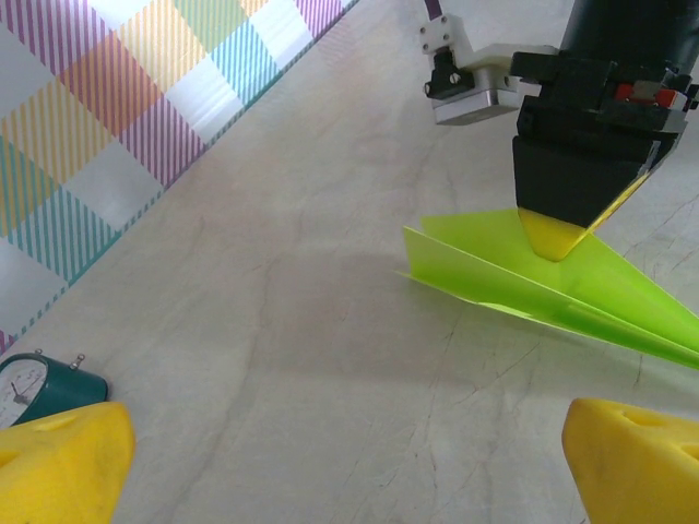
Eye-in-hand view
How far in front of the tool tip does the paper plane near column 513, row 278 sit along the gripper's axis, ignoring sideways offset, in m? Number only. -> 0.147
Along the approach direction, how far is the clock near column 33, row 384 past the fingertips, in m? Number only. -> 0.190
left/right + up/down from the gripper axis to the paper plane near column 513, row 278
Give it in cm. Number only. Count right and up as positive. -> [+9.7, -4.3]
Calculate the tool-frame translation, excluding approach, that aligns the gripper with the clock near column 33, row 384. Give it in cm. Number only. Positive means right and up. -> [-24.4, -16.0]
